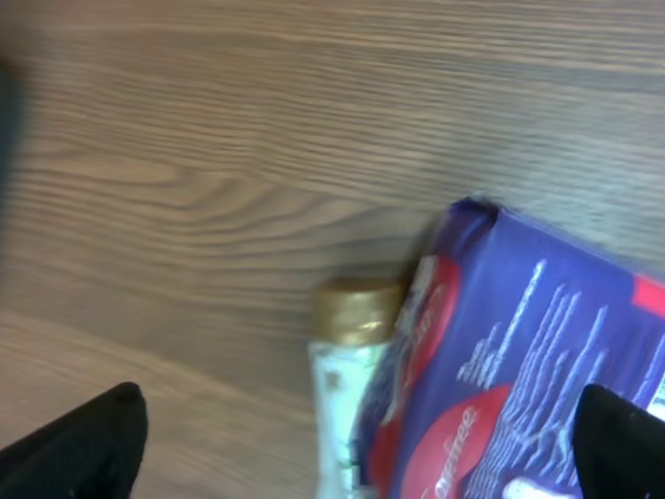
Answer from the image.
Which is nearer in depth, the point at 330,366 or the point at 298,57? Use a full sentence.
Of the two, the point at 330,366 and the point at 298,57, the one nearest the camera is the point at 330,366.
How far back from the lens is the point at 32,442, in metres? Use a full sentence.
In camera coordinates, the point at 32,442 has a depth of 0.069m.
Not the pixel distance, the real one: how far is the point at 258,114 from the point at 298,57, in metres? Use a full sentence.
The point at 258,114 and the point at 298,57 sit about 0.042m from each other.
quick q: the point at 327,459 under 0.1m from the cam? Return a boolean.
False
